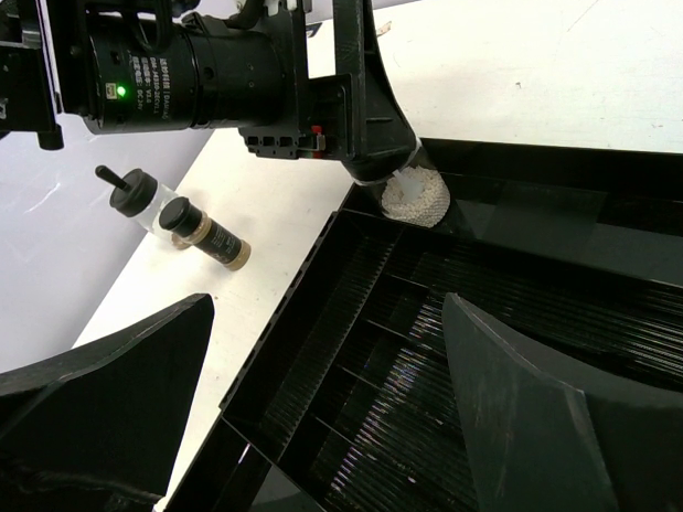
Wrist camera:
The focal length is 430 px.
[request] Find a slimmer brown bottle. Give the pixel, then the depth in m.
[reply] (206, 236), 0.483 m
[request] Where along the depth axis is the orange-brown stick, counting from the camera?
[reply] no orange-brown stick in this image
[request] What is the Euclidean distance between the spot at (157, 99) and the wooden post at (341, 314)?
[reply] no wooden post in this image
